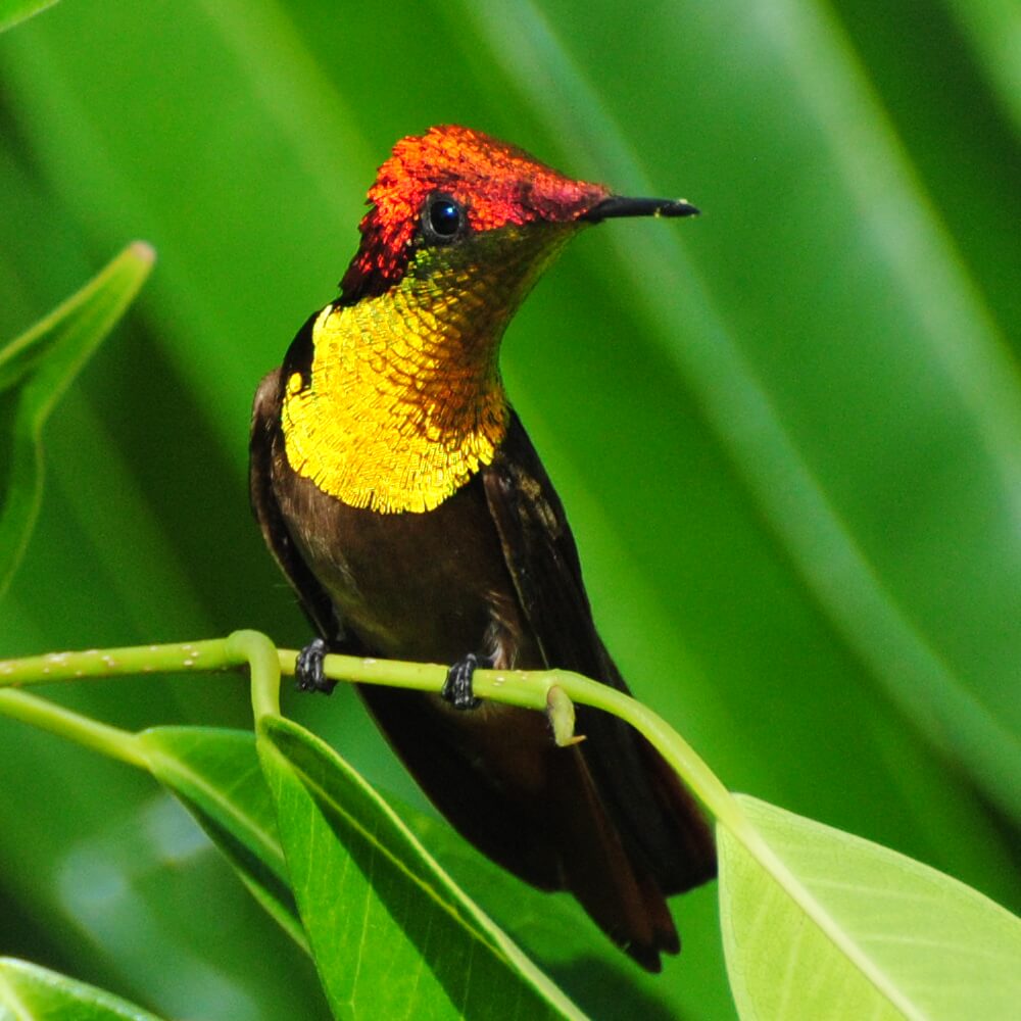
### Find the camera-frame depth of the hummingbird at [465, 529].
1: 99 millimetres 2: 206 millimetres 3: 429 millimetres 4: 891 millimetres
2

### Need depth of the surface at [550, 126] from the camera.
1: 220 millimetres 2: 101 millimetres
1

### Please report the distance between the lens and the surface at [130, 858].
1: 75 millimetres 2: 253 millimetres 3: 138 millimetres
2

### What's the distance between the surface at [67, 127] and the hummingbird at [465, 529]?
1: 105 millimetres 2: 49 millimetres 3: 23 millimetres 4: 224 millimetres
2

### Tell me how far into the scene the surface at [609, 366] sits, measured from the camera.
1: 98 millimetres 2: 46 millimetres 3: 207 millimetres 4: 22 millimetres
3

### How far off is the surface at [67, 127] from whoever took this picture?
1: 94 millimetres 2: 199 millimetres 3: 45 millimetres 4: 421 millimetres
2

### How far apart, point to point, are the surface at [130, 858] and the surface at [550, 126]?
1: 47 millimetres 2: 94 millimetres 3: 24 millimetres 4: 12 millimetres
2

